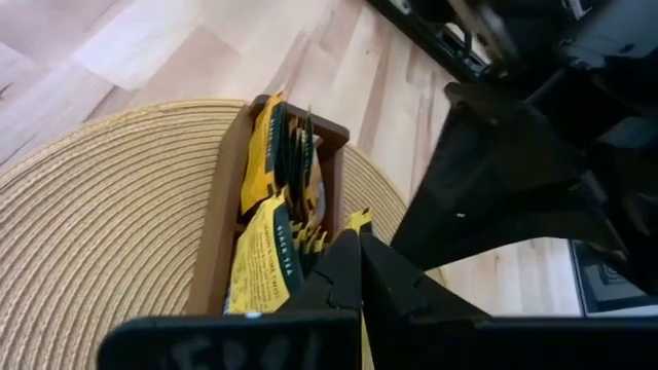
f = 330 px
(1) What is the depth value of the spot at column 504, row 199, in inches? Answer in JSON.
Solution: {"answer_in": 4.8}
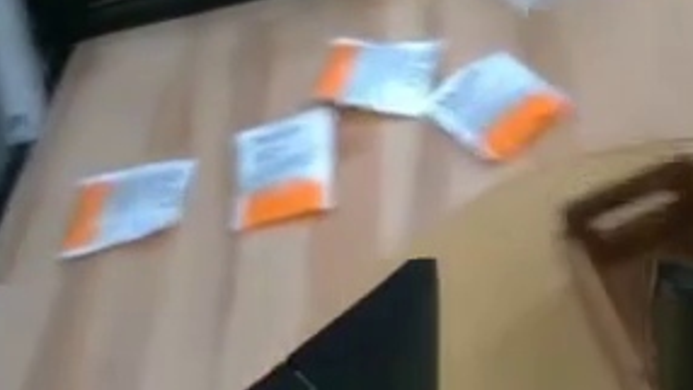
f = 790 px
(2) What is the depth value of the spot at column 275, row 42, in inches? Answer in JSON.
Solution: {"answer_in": 24.1}
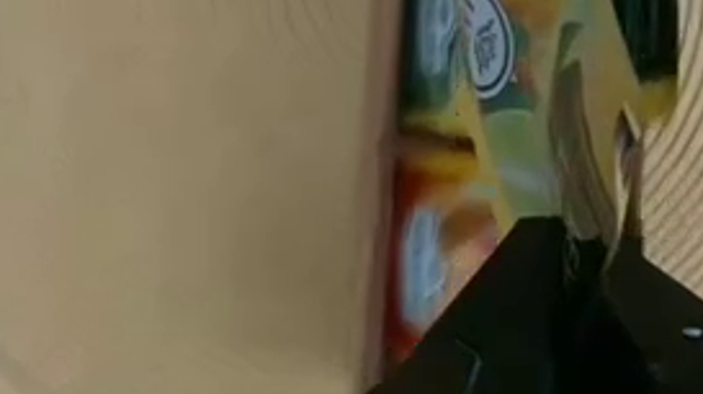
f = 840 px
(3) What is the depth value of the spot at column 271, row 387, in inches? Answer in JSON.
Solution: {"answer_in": 11.3}
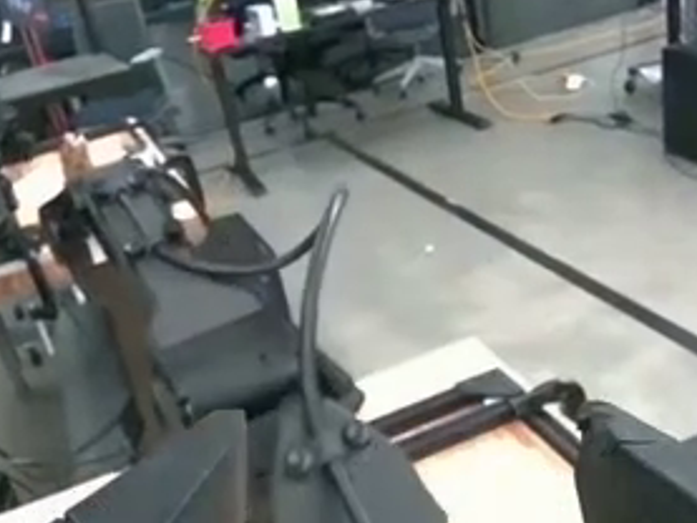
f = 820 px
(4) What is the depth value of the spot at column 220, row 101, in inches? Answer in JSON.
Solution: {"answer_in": 175.0}
